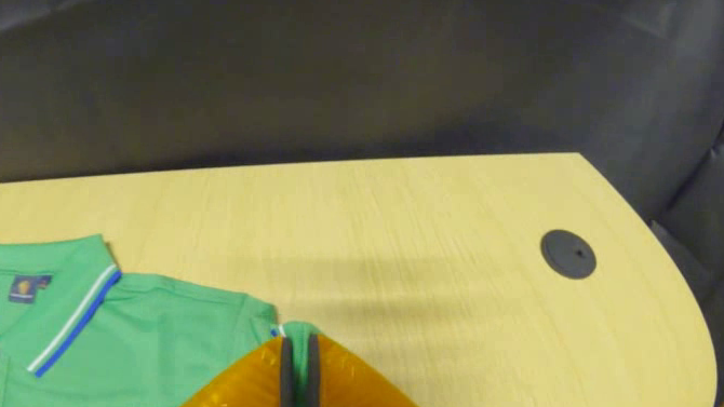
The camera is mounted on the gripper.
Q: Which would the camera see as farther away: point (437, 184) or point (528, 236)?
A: point (437, 184)
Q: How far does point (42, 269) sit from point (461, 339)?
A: 11.3 inches
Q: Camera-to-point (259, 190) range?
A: 10.2 inches
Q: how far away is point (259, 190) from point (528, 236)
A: 8.5 inches
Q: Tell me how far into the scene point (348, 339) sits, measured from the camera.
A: 7.0 inches
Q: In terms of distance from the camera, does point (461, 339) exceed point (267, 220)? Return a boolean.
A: false
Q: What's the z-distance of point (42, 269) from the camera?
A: 6.5 inches
